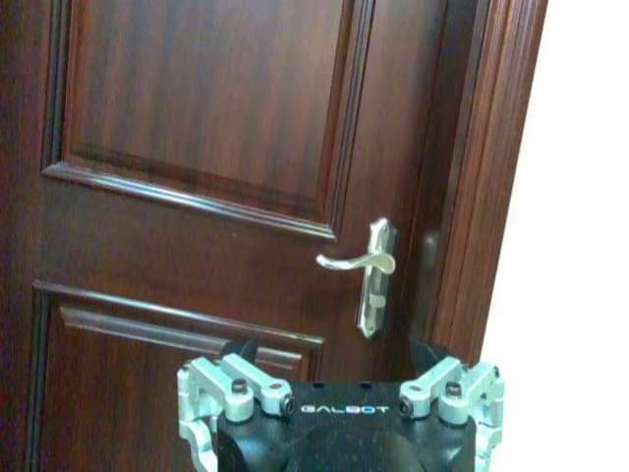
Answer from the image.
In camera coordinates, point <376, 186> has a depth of 485 mm.
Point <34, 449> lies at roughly 488 mm from the camera.
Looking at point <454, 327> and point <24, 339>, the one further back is point <24, 339>.
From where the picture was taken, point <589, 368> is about 439 mm away.
